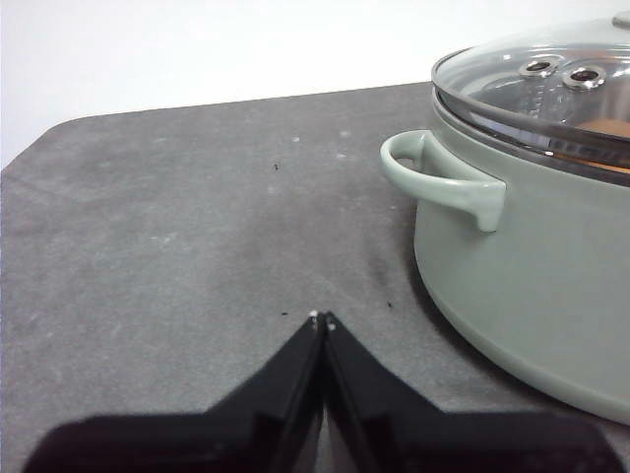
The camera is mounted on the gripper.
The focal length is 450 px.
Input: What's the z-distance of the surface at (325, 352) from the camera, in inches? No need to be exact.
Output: The surface at (325, 352) sits 4 in from the camera.
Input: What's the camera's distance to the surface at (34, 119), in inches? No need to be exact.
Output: Measured from the camera, the surface at (34, 119) is 27 in away.
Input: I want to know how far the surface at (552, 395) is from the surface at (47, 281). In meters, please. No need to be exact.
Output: The surface at (47, 281) lies at a distance from the surface at (552, 395) of about 0.36 m.
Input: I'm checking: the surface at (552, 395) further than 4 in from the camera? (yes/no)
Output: Yes.
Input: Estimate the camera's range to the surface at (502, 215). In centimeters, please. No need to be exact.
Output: The surface at (502, 215) lies at roughly 19 cm from the camera.
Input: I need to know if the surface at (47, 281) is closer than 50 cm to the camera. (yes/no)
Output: Yes.
